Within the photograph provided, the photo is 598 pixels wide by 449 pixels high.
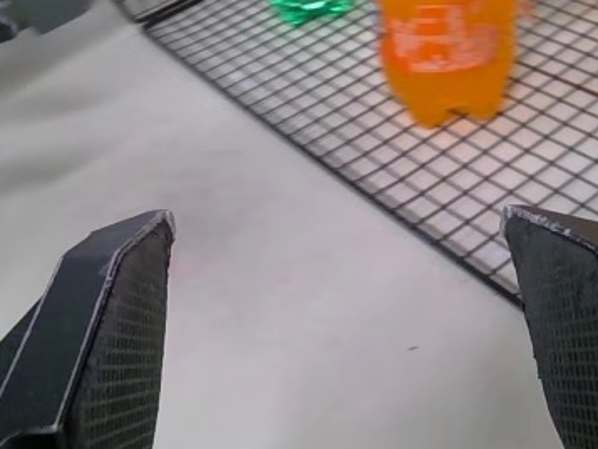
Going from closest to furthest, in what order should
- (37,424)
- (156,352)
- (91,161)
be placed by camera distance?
(37,424) → (156,352) → (91,161)

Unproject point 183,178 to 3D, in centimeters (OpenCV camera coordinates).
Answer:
(-5.7, -2.3, 32.4)

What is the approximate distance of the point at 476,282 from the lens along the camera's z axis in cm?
24.6

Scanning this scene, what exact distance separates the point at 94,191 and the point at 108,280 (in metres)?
0.270

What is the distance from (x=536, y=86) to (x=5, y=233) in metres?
0.269

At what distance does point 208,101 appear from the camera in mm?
367

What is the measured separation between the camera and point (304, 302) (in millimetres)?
256

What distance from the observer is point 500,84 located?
29.5 cm

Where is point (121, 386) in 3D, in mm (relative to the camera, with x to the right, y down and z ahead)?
(-20, 18, 74)

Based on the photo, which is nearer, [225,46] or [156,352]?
[156,352]

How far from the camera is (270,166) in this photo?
31.8 centimetres

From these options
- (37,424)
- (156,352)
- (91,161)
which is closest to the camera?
(37,424)

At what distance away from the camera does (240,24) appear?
1.374ft

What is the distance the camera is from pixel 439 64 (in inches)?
10.99

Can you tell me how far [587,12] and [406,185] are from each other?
0.157 meters

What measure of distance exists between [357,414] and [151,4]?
34.5cm

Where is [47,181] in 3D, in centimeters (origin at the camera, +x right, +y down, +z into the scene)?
(-13.2, -2.3, 34.2)

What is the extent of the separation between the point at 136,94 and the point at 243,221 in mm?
138

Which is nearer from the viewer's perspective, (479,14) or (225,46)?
(479,14)

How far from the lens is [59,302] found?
7.2 centimetres

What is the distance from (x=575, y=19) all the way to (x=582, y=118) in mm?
83

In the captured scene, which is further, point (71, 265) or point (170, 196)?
point (170, 196)

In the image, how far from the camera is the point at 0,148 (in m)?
0.371
